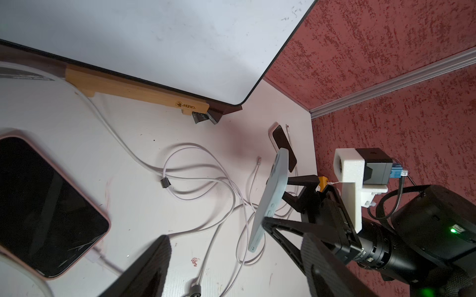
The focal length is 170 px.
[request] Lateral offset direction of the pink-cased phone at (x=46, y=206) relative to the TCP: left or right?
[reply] Left
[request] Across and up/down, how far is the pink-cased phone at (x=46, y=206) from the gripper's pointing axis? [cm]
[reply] Left: 22.0 centimeters, down: 5.6 centimeters
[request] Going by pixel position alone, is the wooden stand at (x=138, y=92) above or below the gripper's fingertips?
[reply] Above
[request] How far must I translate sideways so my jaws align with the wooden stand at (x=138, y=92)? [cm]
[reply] Left: 14.0 centimeters
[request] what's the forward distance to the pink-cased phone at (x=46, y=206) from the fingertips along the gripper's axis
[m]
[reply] 0.081 meters
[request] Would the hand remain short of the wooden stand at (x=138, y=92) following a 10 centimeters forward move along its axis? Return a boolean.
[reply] True
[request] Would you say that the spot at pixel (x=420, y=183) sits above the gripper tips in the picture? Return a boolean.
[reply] True
